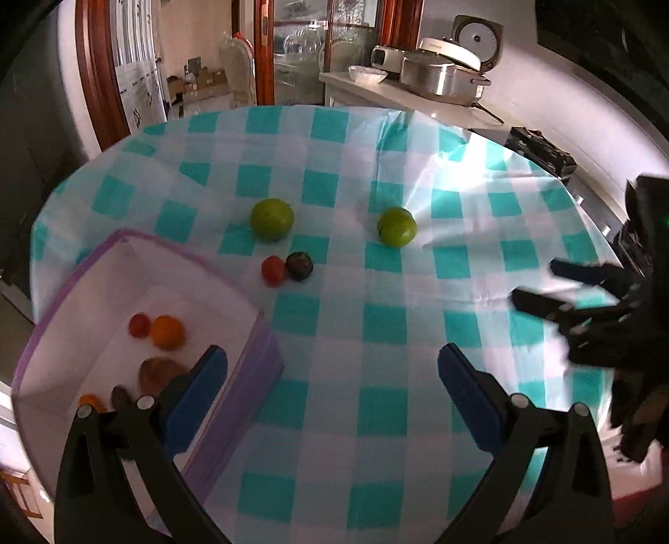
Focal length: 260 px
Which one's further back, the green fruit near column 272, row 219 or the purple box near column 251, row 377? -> I'd go with the green fruit.
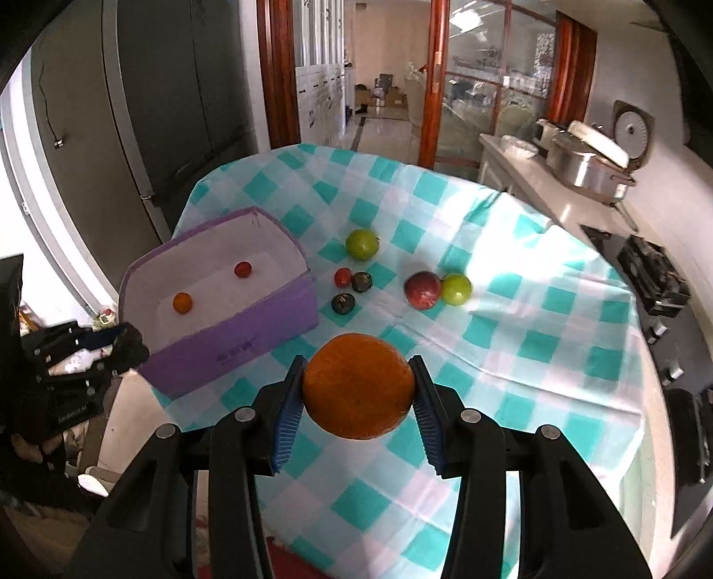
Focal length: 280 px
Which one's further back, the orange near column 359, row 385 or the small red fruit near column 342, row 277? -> I'd go with the small red fruit.
